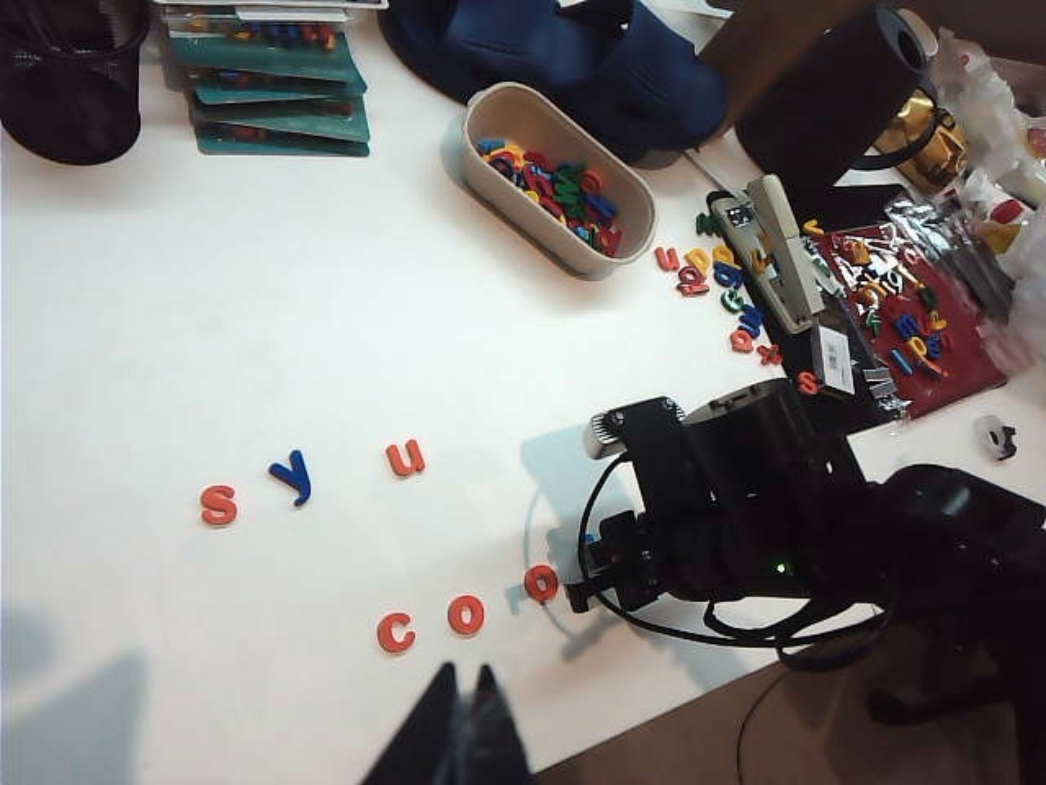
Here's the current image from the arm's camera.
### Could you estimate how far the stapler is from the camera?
76.3 centimeters

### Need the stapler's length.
16.3 centimeters

